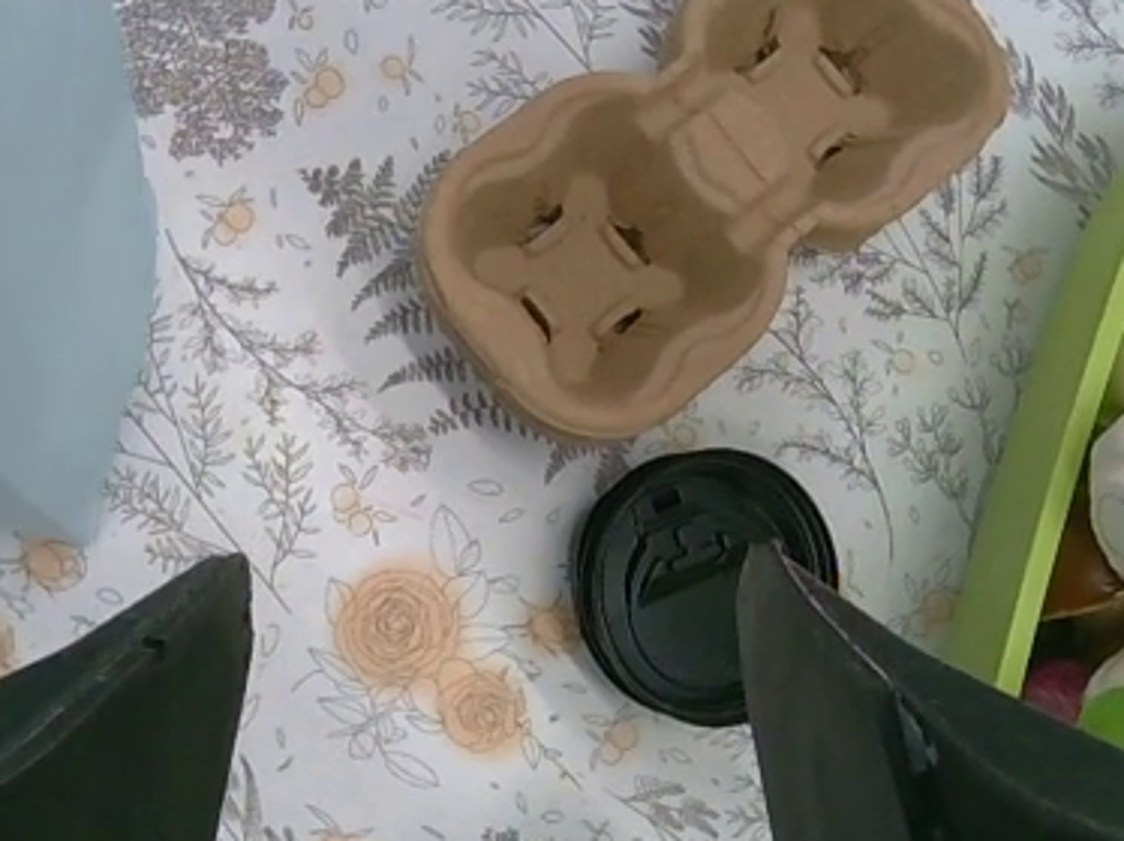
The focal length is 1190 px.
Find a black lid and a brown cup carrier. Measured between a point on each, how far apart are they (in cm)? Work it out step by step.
Black lid: at (662, 545), depth ≈ 40.2 cm
Brown cup carrier: at (608, 238), depth ≈ 41.3 cm
Difference across the image ≈ 10.7 cm
Depth difference = 41.3 − 40.2 = 1.1 cm
Straight-line distance = √(difference across the image² + depth difference²) = √(10.7² + 1.1²) = 10.8 cm
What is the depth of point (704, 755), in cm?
42.3
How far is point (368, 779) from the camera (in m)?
0.402
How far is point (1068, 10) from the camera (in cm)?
48.5
